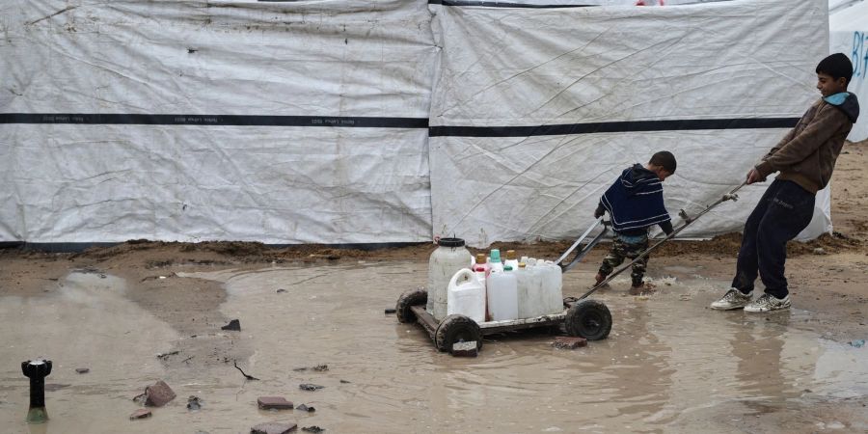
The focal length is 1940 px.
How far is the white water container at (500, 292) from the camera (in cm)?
1085.2
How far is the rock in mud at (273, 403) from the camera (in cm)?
862.5
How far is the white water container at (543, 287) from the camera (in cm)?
1099.2
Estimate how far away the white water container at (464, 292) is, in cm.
1065.6
